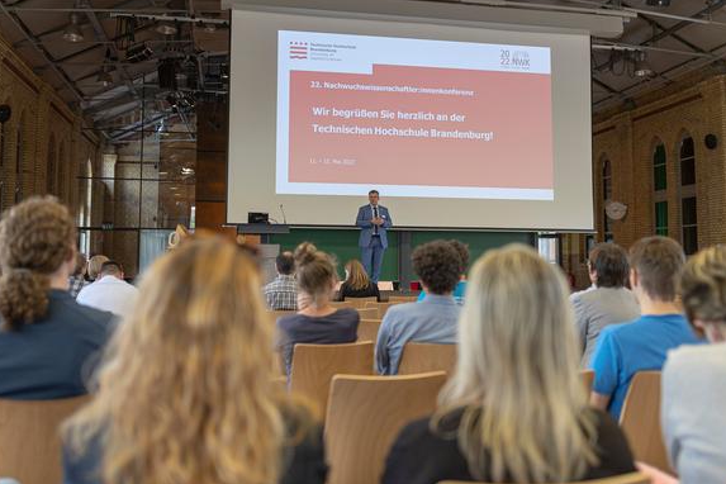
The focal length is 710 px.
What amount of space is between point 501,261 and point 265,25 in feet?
27.9

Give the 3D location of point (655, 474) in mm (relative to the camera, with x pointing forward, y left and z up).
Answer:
(1750, -708, -561)

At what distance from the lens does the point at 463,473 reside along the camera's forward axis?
1.28 metres

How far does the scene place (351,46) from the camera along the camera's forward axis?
9378 millimetres

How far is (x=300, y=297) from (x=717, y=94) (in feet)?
41.7

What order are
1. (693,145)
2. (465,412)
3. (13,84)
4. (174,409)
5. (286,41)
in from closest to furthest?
(174,409) → (465,412) → (286,41) → (13,84) → (693,145)

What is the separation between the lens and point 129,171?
1817cm

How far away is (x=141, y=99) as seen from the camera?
17272mm

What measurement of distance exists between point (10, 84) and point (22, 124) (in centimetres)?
133

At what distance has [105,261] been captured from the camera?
6595 mm

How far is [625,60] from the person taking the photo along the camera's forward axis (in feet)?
44.6

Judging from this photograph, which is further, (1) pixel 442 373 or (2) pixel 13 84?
(2) pixel 13 84

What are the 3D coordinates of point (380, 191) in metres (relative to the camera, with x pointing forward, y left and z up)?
(9.30, -0.23, 0.66)

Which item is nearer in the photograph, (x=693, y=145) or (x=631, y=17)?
(x=631, y=17)

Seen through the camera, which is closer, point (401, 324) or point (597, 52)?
point (401, 324)

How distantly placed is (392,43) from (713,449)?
28.6ft

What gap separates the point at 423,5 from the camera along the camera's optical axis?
983 centimetres

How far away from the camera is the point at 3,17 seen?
11.1 meters

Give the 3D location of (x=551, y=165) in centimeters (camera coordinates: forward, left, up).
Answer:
(993, -263, 107)

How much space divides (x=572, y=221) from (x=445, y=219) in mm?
1881

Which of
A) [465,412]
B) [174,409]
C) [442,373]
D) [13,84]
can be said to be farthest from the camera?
[13,84]

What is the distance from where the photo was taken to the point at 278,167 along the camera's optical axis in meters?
9.11

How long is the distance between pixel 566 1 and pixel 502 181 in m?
3.22
